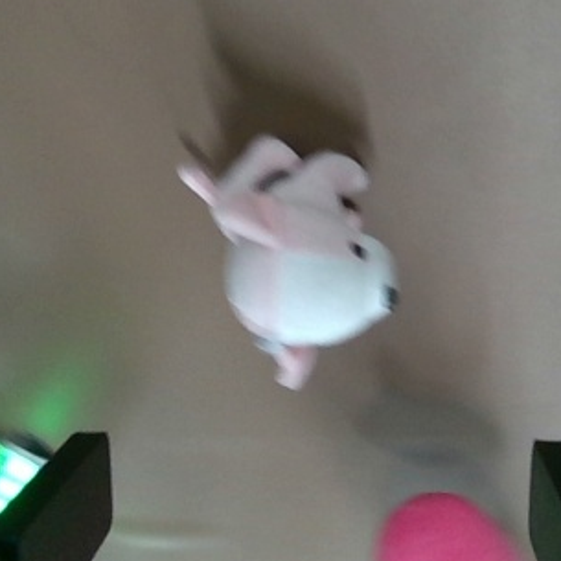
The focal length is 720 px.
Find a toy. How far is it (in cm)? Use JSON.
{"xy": [309, 280], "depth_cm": 52.4}
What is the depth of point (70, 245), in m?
0.658
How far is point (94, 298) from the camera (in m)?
0.702
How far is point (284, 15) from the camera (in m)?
0.490
